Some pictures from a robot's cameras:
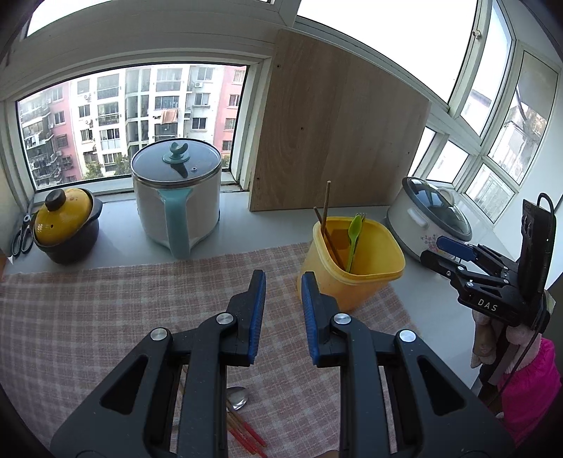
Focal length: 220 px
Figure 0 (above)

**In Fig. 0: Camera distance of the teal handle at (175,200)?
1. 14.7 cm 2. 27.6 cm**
2.

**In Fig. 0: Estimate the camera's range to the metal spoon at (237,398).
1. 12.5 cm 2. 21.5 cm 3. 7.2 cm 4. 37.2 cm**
2.

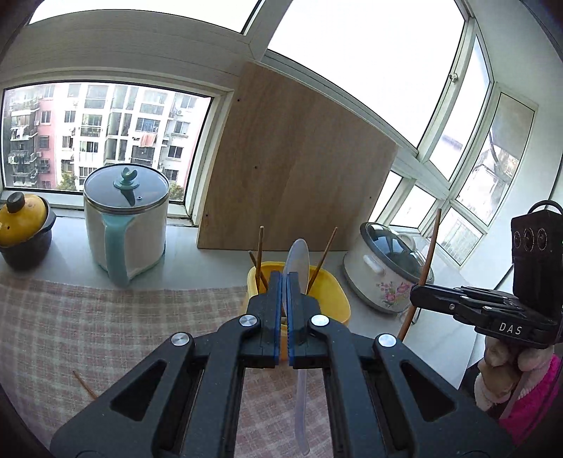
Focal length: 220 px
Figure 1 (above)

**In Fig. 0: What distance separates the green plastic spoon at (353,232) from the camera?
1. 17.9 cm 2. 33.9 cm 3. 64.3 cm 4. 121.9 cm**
2.

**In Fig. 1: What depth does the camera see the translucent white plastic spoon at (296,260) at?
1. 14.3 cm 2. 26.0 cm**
1.

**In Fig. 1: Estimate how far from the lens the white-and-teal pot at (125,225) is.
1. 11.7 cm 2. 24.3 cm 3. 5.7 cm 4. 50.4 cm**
2.

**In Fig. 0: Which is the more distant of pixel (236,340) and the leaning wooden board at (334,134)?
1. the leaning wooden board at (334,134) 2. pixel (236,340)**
1.

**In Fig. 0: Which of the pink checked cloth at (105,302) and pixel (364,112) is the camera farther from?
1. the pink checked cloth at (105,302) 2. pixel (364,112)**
2.

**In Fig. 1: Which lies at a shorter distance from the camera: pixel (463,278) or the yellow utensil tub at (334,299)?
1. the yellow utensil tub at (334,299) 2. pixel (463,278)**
1.

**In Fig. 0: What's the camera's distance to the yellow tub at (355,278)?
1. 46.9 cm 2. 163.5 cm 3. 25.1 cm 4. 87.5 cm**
3.

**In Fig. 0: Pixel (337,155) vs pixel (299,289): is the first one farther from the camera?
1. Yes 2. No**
1.

